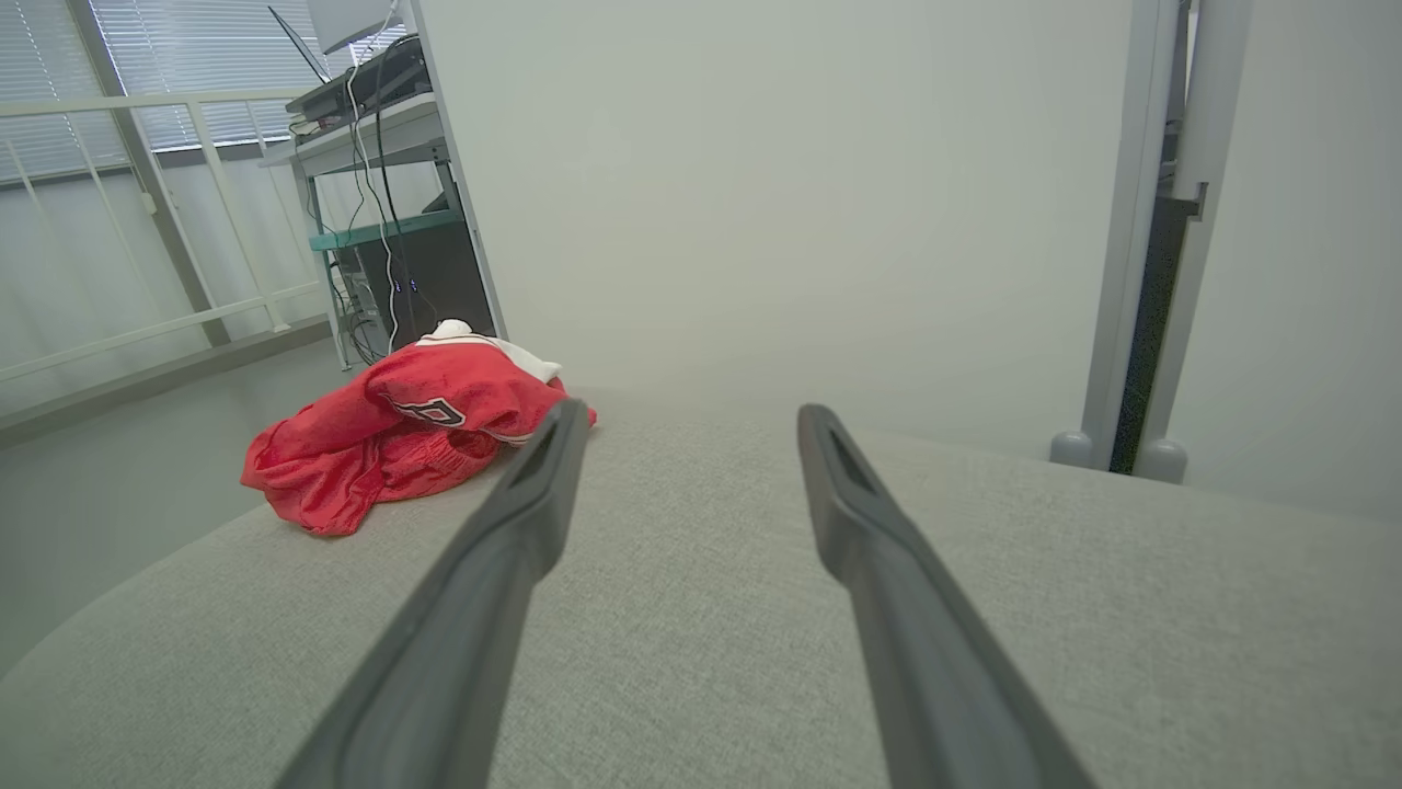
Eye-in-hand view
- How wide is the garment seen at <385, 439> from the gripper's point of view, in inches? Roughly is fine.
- 4 in
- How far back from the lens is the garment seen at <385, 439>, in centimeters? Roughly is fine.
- 42 cm
